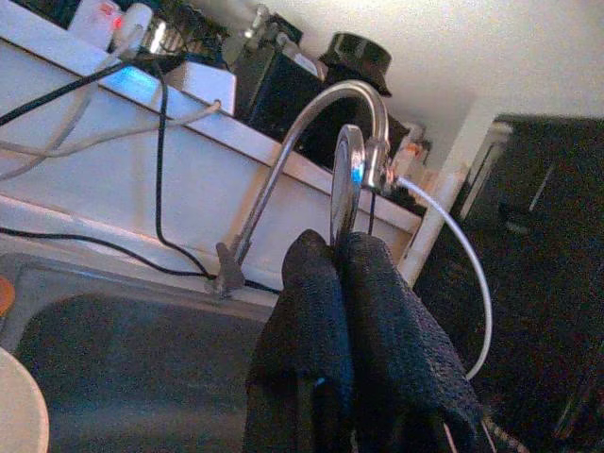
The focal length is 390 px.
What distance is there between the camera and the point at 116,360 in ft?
1.46

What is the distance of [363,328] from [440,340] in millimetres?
13

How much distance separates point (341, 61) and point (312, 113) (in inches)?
12.51

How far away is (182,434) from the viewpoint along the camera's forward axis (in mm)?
495

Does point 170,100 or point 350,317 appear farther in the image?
point 170,100

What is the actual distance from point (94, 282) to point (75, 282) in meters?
0.02

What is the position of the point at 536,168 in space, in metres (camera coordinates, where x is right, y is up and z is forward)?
(0.332, 0.079, 0.535)

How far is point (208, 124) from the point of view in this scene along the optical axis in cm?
49.2

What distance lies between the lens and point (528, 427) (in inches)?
18.35

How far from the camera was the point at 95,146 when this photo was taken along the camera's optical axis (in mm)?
450

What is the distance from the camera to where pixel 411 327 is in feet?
0.20

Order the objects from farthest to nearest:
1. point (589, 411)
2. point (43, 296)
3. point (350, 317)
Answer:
point (589, 411) > point (43, 296) > point (350, 317)

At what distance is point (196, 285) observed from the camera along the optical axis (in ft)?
1.78

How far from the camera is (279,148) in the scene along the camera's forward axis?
21.72 inches

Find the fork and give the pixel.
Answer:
(345, 178)

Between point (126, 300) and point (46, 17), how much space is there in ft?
1.09

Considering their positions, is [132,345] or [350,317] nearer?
[350,317]

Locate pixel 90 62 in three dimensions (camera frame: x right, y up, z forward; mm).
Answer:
(-227, 173, 408)
